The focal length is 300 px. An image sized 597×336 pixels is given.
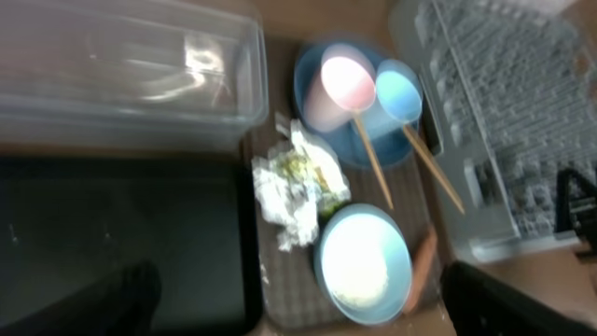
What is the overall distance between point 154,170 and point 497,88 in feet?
2.123

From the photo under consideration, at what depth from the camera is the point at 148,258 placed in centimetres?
30.2

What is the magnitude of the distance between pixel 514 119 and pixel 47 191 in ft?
2.448

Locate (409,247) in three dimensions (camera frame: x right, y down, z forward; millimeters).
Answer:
(153, 112, 427)

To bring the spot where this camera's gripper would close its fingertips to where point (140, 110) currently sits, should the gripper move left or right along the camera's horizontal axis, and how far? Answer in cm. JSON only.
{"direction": "left", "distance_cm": 13.5}

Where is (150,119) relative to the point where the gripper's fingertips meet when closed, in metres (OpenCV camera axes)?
(-0.129, -0.076, 0.167)

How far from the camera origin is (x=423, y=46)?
506mm

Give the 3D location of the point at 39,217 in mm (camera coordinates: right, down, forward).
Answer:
(-243, 45, 279)

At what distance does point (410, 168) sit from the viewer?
0.480 m

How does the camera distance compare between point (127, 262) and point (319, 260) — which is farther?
point (319, 260)

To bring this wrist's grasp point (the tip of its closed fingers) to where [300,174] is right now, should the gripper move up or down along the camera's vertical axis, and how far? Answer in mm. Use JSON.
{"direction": "up", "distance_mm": 27}

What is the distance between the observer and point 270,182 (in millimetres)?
344

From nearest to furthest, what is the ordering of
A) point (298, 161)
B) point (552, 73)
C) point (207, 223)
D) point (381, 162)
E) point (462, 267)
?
point (462, 267) → point (207, 223) → point (298, 161) → point (381, 162) → point (552, 73)

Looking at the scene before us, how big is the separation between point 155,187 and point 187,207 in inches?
1.61

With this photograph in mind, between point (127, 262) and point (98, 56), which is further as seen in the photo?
point (98, 56)

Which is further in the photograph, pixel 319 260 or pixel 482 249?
pixel 482 249

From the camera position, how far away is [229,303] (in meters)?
0.316

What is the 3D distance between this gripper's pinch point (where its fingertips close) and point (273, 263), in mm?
266

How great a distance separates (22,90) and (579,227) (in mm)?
601

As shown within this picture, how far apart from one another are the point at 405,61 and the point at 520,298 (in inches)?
21.26

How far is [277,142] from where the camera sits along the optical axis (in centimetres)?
40.2

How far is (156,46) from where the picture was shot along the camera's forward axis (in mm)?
349

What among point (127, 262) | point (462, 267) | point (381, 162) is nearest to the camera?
point (462, 267)

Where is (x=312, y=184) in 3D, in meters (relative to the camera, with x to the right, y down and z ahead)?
(0.013, 0.018, 0.351)

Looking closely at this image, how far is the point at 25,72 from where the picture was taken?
31.7 cm

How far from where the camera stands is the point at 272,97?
426 millimetres

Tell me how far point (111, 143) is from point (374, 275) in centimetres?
33.4
